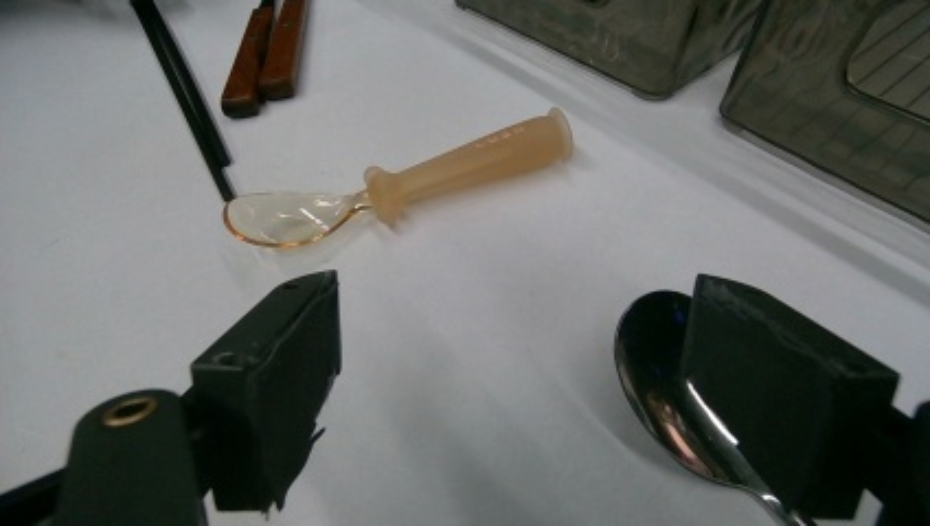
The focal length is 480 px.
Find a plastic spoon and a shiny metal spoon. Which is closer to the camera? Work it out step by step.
Plastic spoon: at (286, 220), depth: about 18.3 cm
Shiny metal spoon: at (683, 424), depth: about 11.0 cm
Depths: 11.0 < 18.3
Closer to the camera: shiny metal spoon
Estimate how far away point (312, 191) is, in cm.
19.2
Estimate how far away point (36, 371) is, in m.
0.15
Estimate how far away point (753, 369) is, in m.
0.07
